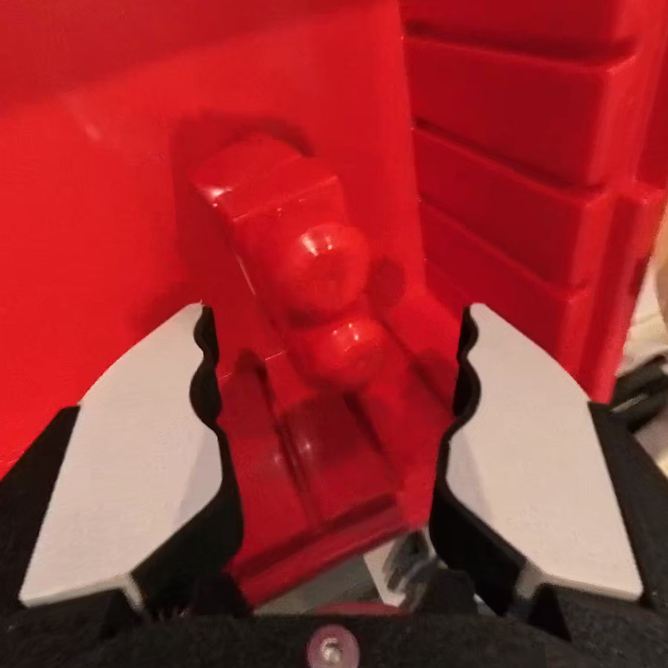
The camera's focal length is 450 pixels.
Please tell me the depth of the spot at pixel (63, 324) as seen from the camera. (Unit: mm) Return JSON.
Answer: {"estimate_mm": 180}
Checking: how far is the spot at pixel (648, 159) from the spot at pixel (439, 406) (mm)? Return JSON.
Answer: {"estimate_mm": 108}
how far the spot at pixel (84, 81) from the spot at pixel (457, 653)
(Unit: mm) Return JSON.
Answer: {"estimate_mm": 167}
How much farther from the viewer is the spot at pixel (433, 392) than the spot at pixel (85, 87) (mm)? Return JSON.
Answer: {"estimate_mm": 49}
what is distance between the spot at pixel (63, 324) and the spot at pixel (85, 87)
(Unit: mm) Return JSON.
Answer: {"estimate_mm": 87}
